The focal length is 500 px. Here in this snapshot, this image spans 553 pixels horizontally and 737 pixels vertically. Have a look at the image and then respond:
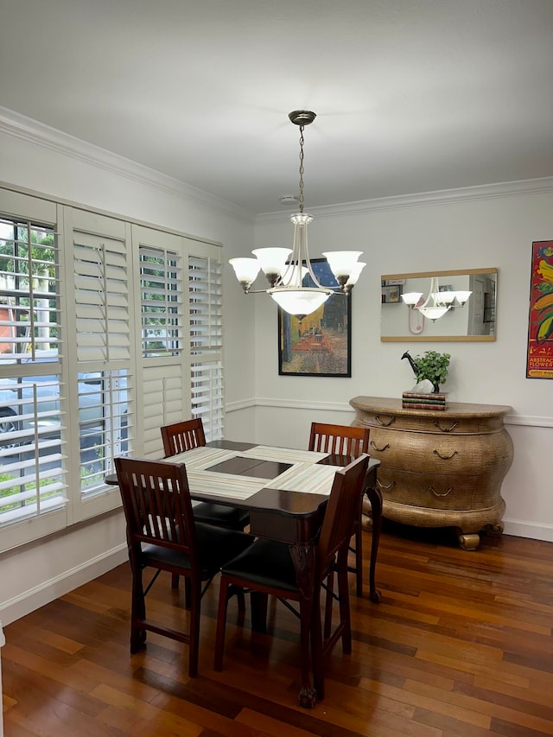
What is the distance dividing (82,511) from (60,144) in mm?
2113

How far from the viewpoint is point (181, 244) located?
3.75 meters

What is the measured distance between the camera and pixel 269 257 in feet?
7.70

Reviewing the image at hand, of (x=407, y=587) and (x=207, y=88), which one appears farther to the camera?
(x=407, y=587)

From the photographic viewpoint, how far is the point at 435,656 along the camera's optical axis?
2398mm

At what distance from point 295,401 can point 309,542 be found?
2.65m

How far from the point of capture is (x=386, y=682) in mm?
2213

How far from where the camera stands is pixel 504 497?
3.86 m

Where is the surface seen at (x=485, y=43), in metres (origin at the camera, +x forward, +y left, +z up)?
(1.90, -0.79, 1.22)

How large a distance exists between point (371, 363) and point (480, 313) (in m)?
0.95

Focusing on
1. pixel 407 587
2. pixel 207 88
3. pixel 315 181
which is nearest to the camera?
pixel 207 88

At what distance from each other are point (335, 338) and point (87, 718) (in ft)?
10.5

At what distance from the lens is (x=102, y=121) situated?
2.62 m

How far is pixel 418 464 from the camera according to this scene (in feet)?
11.6

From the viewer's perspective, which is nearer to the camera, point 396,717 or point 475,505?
point 396,717

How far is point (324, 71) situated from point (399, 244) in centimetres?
221

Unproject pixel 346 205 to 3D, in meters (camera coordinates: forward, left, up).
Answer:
(4.26, -0.59, 1.38)

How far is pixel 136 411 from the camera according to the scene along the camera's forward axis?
3.38m

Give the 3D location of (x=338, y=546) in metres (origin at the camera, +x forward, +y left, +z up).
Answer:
(2.27, -0.28, -0.80)

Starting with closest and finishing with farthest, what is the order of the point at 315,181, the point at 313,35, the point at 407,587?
1. the point at 313,35
2. the point at 407,587
3. the point at 315,181

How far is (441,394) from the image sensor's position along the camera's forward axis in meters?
3.65

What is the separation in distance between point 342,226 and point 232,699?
352 centimetres

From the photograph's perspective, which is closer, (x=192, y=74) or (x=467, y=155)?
(x=192, y=74)
